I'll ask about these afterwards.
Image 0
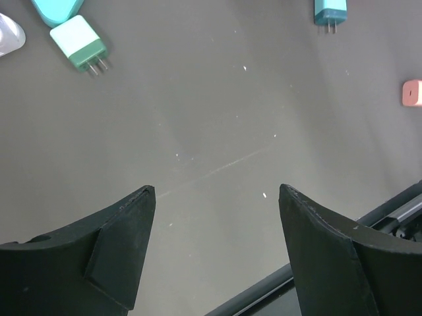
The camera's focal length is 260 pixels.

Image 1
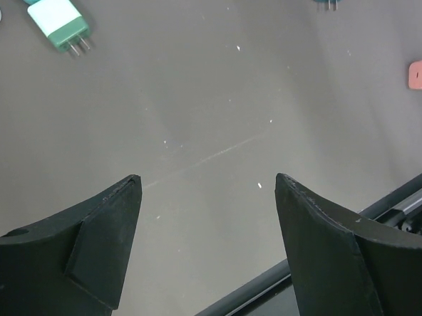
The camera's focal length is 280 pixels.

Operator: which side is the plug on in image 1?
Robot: left
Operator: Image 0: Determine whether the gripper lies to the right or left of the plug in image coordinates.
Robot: right
